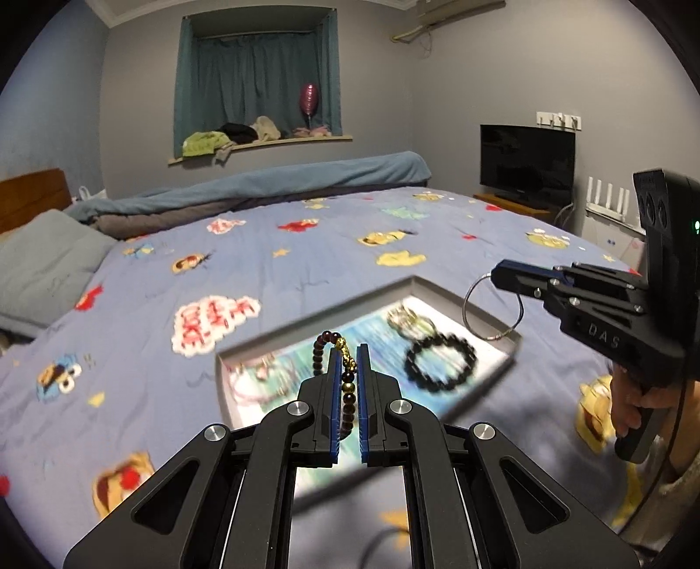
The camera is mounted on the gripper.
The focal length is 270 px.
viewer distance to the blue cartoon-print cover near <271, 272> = 520 millimetres.
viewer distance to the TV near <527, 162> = 1224 millimetres.
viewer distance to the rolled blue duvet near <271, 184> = 1077 millimetres.
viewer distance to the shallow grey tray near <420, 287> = 385 millimetres.
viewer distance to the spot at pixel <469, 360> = 271 millimetres.
